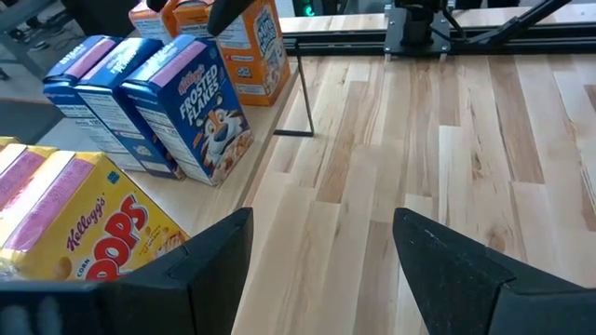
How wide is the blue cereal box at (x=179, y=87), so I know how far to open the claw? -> 79 millimetres
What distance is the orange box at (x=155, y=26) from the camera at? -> 316 millimetres
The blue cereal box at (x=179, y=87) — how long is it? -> 124 millimetres
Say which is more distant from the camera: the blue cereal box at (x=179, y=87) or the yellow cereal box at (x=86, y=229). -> the blue cereal box
